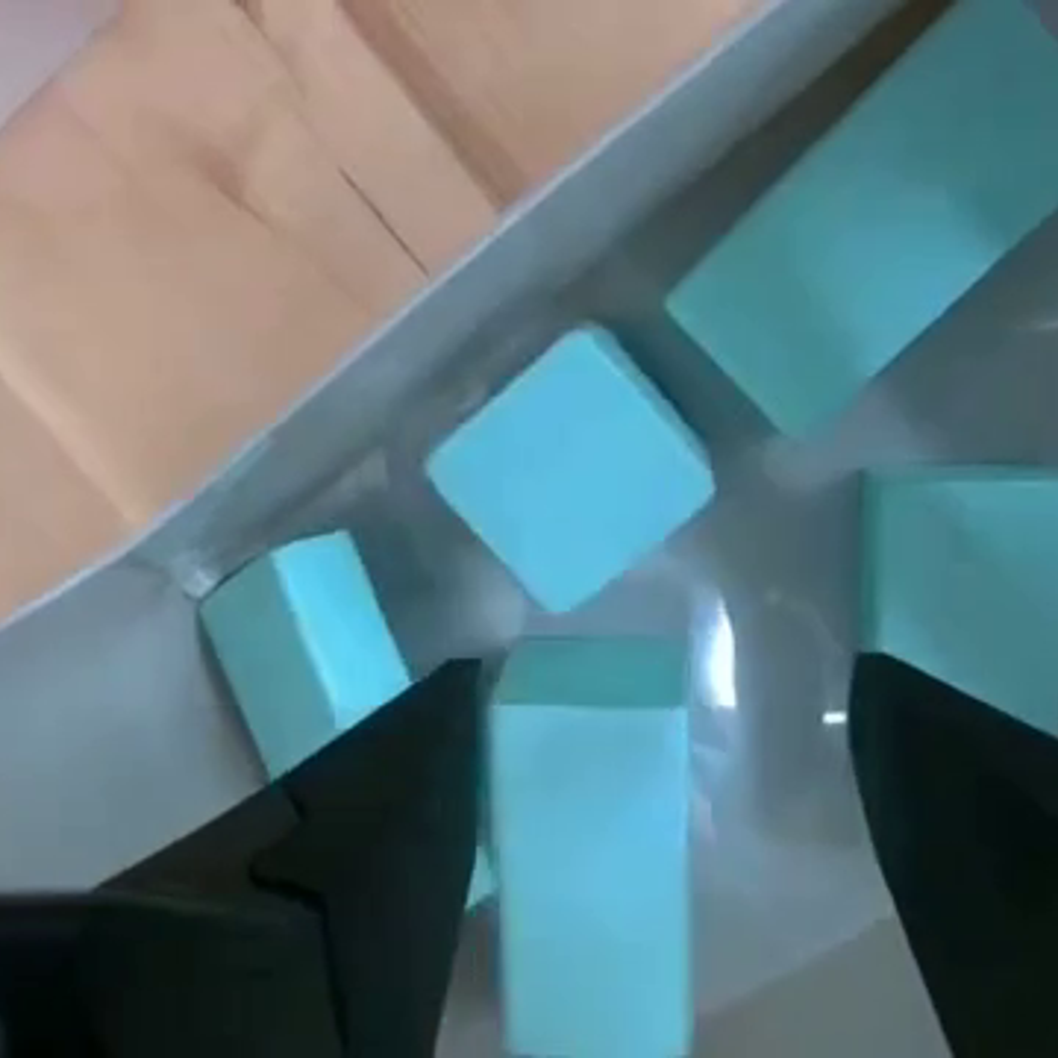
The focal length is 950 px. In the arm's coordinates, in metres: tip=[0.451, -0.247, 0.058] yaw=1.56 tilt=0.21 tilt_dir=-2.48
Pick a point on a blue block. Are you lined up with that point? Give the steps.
Blue block: pixel (985, 130)
Spot straight below the gripper: (693, 578)
Error right in the image ~ 0.037 m
Error up in the image ~ 0.067 m
Image right, in the arm's axes = (cos(yaw), sin(yaw)) = (cos(1.56), sin(1.56)) = (0.011, 1.000)
Image up, in the arm's axes = (-sin(yaw), cos(yaw)) = (-1.000, 0.011)
Move = error right * image right + error up * image up = 0.037 * (0.011, 1.000) + 0.067 * (-1.000, 0.011) = (-0.067, 0.038) m
Goal = tip + move = (0.451, -0.247) + (-0.067, 0.038) = (0.384, -0.209) m
Distance to move = sqrt((-0.067)**2 + 0.038**2) = 0.077 m
Lined up (within 0.02 m)? 0.077 >= 0.02, so no
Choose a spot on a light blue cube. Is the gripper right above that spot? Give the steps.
Light blue cube: pixel (574, 474)
Spot straight below the gripper: (693, 578)
Error right in the image ~ -0.016 m
Error up in the image ~ 0.021 m
Image right, in the arm's axes = (cos(yaw), sin(yaw)) = (cos(1.56), sin(1.56)) = (0.011, 1.000)
Image up, in the arm's axes = (-sin(yaw), cos(yaw)) = (-1.000, 0.011)
Move = error right * image right + error up * image up = -0.016 * (0.011, 1.000) + 0.021 * (-1.000, 0.011) = (-0.021, -0.016) m
Goal = tip + move = (0.451, -0.247) + (-0.021, -0.016) = (0.430, -0.263) m
Distance to move = sqrt((-0.021)**2 + (-0.016)**2) = 0.026 m
Lined up (within 0.02 m)? 0.026 >= 0.02, so no
